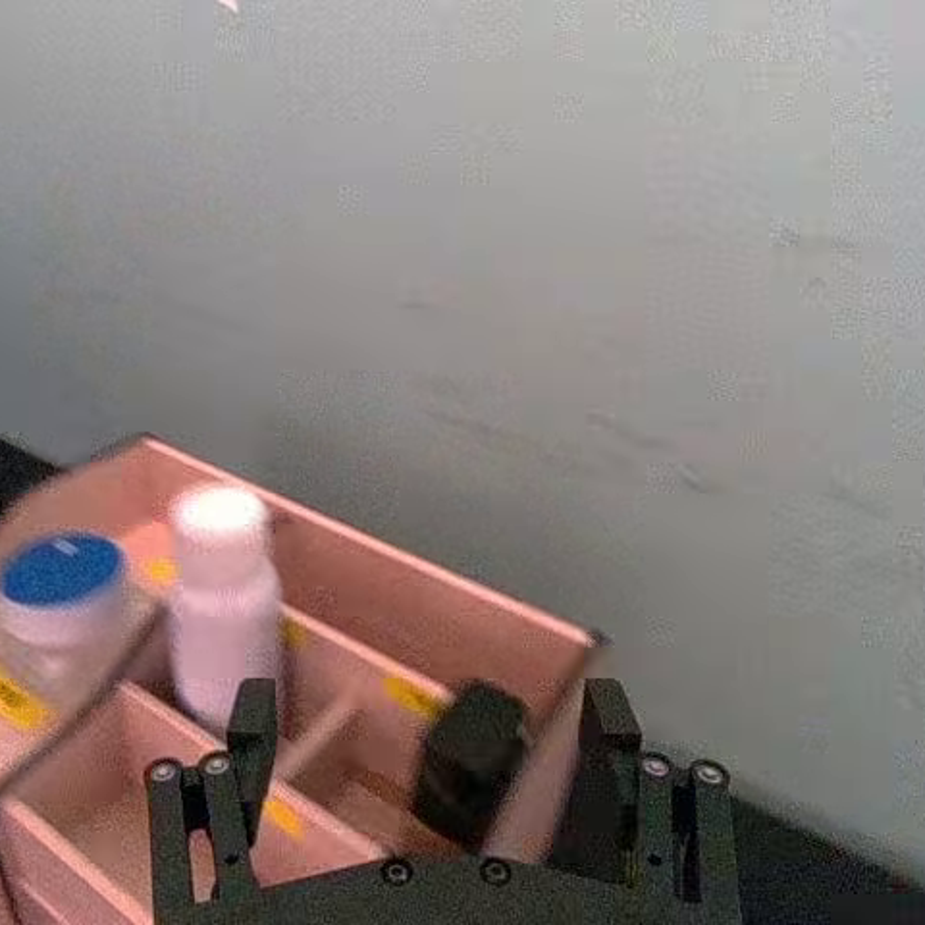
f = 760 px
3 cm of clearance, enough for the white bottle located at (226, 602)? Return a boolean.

false

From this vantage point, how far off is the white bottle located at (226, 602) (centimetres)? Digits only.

28.4

